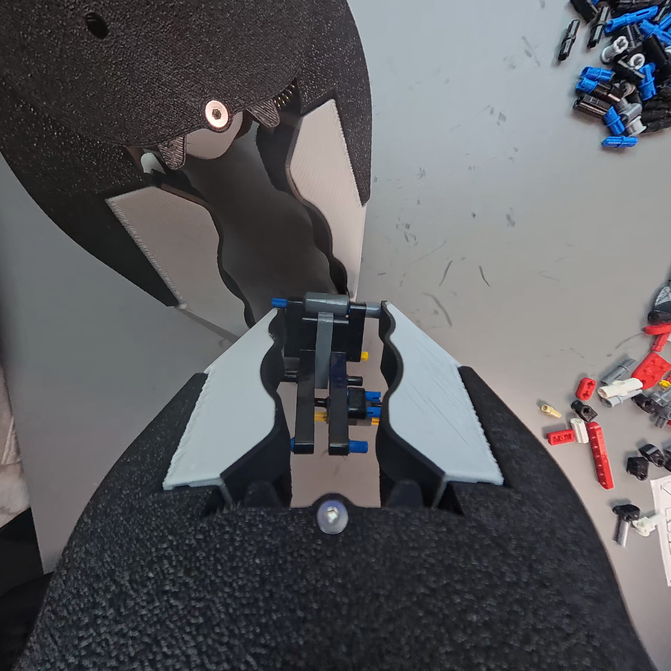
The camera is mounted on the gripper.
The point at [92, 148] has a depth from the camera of 2.8in.
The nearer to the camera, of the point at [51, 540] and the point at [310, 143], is the point at [310, 143].
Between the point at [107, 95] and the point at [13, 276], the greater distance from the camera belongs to the point at [13, 276].
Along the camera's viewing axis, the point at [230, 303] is 4.7in out.
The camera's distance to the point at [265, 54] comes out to 2.9in.
